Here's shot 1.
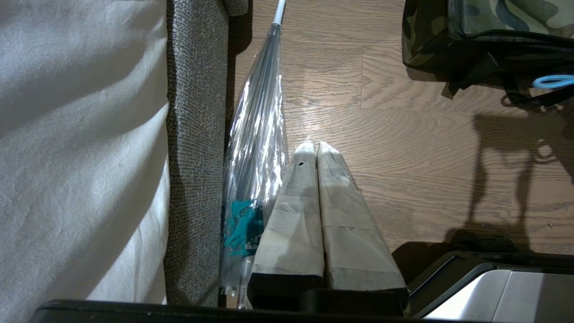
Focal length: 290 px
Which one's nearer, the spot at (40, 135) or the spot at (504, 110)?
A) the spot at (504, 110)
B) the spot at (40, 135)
B
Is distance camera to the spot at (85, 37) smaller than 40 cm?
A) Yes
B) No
A
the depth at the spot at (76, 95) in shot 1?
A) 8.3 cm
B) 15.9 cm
B
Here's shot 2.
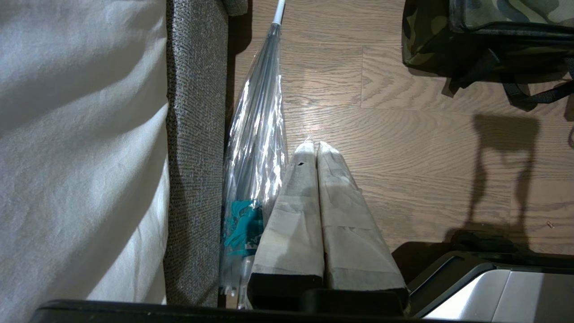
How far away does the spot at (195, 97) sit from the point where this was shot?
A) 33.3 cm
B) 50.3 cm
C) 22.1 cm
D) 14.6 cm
A
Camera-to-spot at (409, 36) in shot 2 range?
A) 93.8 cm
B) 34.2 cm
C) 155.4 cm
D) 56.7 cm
D
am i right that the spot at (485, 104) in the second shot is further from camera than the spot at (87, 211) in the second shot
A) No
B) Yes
B
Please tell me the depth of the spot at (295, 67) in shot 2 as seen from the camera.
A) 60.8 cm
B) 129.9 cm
A
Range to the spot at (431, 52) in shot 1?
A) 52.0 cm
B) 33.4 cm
A
